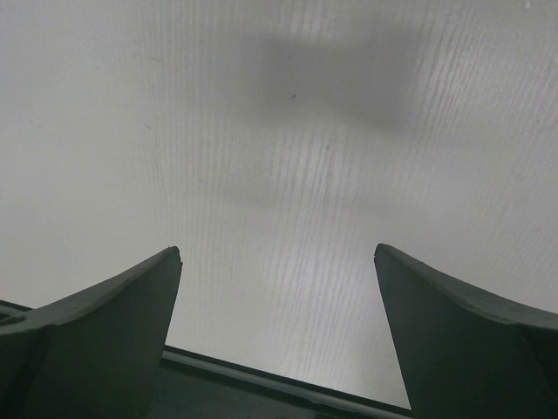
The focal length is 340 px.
Operator: Camera distance of pixel column 174, row 275? Tell me briefly.
Robot: The camera is 0.144 m from pixel column 174, row 275.
Operator: Relative to the camera, is pixel column 395, row 361 farther off than pixel column 478, row 374?
Robot: yes
Operator: From where the camera sits, does pixel column 21, row 43 lie nearer than pixel column 351, row 337?
Robot: yes
Operator: Report the point-to-point distance between pixel column 21, row 43 and pixel column 478, row 374. Tell me briefly.
Robot: Roughly 0.282 m in a straight line.
